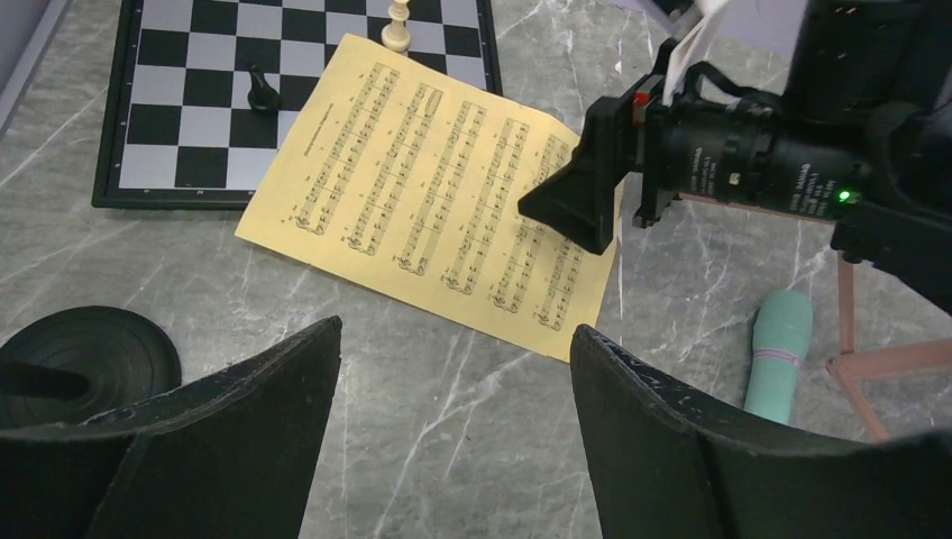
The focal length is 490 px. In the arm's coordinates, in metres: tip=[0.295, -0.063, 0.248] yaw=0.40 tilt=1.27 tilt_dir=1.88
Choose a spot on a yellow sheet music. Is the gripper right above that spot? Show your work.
Yellow sheet music: pixel (411, 160)
Spot straight below the gripper: (386, 405)
Error right in the picture: about 0.004 m
Error up in the picture: about 0.196 m
Picture right, in the arm's axes = (cos(yaw), sin(yaw)) = (cos(0.40), sin(0.40)) = (0.921, 0.389)
Picture up, in the arm's axes = (-sin(yaw), cos(yaw)) = (-0.389, 0.921)
Move = error right * picture right + error up * picture up = 0.004 * (0.921, 0.389) + 0.196 * (-0.389, 0.921) = (-0.073, 0.182) m
Target = tip + move = (0.295, -0.063) + (-0.073, 0.182) = (0.222, 0.119) m
Distance to move = sqrt((-0.073)^2 + 0.182^2) = 0.196 m
Lined up (within 0.02 m)? 0.196 >= 0.02, so no
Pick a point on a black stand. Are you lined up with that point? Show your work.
Black stand: pixel (90, 359)
Spot straight below the gripper: (386, 405)
Error right in the picture: about -0.194 m
Error up in the picture: about 0.020 m
Picture right, in the arm's axes = (cos(yaw), sin(yaw)) = (cos(0.40), sin(0.40)) = (0.921, 0.389)
Picture up, in the arm's axes = (-sin(yaw), cos(yaw)) = (-0.389, 0.921)
Move = error right * picture right + error up * picture up = -0.194 * (0.921, 0.389) + 0.020 * (-0.389, 0.921) = (-0.186, -0.057) m
Target = tip + move = (0.295, -0.063) + (-0.186, -0.057) = (0.109, -0.120) m
Distance to move = sqrt((-0.186)^2 + (-0.057)^2) = 0.195 m
Lined up (within 0.02 m)? 0.195 >= 0.02, so no
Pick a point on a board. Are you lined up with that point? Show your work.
Board: pixel (190, 148)
Spot straight below the gripper: (386, 405)
Error right in the picture: about -0.163 m
Error up in the picture: about 0.181 m
Picture right, in the arm's axes = (cos(yaw), sin(yaw)) = (cos(0.40), sin(0.40)) = (0.921, 0.389)
Picture up, in the arm's axes = (-sin(yaw), cos(yaw)) = (-0.389, 0.921)
Move = error right * picture right + error up * picture up = -0.163 * (0.921, 0.389) + 0.181 * (-0.389, 0.921) = (-0.221, 0.103) m
Target = tip + move = (0.295, -0.063) + (-0.221, 0.103) = (0.074, 0.040) m
Distance to move = sqrt((-0.221)^2 + 0.103^2) = 0.244 m
Lined up (within 0.02 m)? 0.244 >= 0.02, so no
